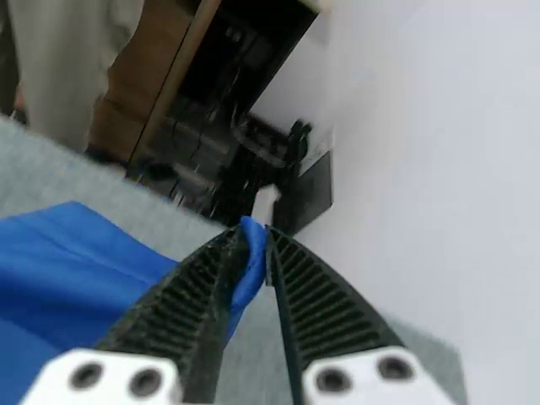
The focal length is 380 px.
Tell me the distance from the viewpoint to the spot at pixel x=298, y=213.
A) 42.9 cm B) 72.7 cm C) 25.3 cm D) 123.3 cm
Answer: D
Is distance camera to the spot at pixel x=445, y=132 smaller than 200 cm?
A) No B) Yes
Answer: B
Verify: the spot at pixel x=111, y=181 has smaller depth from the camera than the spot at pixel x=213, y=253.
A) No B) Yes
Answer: A
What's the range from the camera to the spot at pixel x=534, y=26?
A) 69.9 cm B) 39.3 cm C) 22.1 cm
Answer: A
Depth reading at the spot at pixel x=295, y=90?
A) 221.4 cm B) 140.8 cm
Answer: B
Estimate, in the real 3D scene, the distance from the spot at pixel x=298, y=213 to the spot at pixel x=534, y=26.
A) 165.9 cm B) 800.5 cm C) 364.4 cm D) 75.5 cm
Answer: D
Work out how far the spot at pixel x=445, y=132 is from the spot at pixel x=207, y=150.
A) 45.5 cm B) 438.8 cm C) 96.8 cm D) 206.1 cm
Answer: C
